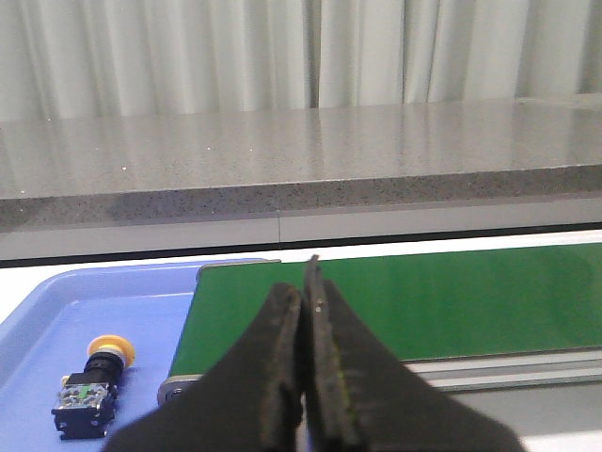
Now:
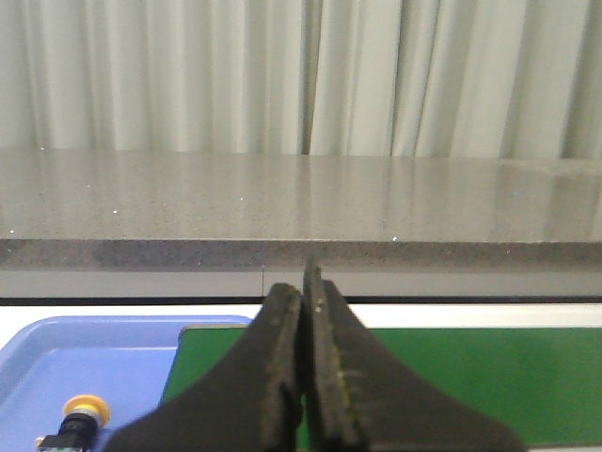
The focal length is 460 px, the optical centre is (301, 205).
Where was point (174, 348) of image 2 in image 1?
[191, 294]
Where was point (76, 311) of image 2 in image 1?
[94, 266]
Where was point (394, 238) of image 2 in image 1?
[411, 173]
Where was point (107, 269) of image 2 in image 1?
[121, 223]
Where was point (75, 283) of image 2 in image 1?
[91, 239]
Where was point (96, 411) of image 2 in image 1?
[121, 350]
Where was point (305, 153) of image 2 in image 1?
[313, 106]
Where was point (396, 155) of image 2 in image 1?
[408, 102]
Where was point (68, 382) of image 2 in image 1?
[91, 329]
